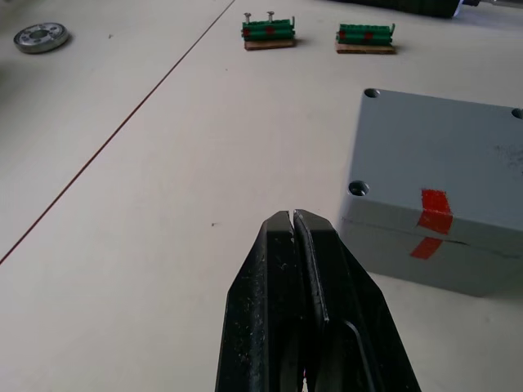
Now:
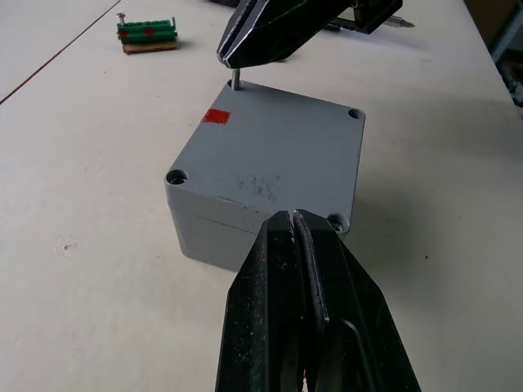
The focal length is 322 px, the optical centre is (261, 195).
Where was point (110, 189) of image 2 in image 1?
[247, 175]
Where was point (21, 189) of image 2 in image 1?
[173, 172]
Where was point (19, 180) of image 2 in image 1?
[170, 163]
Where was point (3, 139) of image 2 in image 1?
[153, 128]
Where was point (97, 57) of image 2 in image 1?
[222, 55]
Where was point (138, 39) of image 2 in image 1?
[259, 37]
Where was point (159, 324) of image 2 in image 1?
hidden
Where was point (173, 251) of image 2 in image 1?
hidden
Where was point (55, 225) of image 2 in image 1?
[204, 205]
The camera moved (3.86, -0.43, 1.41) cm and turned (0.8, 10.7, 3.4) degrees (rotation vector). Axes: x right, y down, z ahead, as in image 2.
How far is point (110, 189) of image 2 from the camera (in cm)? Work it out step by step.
In image 1: (247, 175)
Lens distortion: small
Corrected for the turn = (247, 175) rotated by (-0.8, -10.7, -3.4) degrees = (185, 182)
Parallax in x = 185 - 110 = 75 px
Pixels from centre = 185 - 261 = -76 px
Depth = (focal length * move right - pixels from centre * move ahead) / parallax = (322 * 3.86 - (-76) * 1.41) / 75 = (1242.92 - (-107.16)) / 75 = 1350.08 / 75 = 18.0 cm
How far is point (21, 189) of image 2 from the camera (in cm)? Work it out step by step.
In image 1: (173, 172)
Lens distortion: small
Corrected for the turn = (173, 172) rotated by (-0.8, -10.7, -3.4) degrees = (103, 183)
Parallax in x = 103 - 21 = 82 px
Pixels from centre = 103 - 261 = -158 px
Depth = (focal length * move right - pixels from centre * move ahead) / parallax = (322 * 3.86 - (-158) * 1.41) / 82 = (1242.92 - (-222.78)) / 82 = 1465.7 / 82 = 17.9 cm
